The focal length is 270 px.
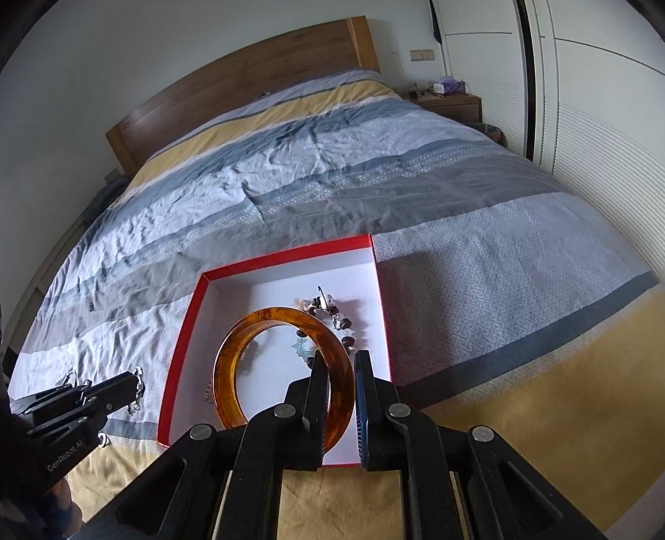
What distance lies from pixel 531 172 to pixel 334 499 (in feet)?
1.710

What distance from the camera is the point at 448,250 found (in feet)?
0.891

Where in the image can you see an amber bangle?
(287, 363)

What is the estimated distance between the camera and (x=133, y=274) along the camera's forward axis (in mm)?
470

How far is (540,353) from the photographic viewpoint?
165 millimetres

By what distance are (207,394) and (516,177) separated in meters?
0.515

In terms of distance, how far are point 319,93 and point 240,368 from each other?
129.9 cm

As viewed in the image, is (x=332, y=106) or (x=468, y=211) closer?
(x=468, y=211)

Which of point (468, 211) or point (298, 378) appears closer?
point (298, 378)

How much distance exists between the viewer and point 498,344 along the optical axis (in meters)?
0.185

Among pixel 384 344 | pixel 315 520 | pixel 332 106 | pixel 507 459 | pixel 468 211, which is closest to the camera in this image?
pixel 507 459

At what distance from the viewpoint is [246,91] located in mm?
1332

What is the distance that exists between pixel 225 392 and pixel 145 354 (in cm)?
27.2

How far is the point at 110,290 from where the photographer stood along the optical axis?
1.522 ft

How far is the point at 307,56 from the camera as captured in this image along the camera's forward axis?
4.057 feet

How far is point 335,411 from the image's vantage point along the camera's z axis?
0.335ft

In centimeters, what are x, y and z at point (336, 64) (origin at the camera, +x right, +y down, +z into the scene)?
(1.1, -123.9, 128.8)

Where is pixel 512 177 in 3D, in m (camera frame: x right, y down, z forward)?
(0.285, -0.153, 0.346)
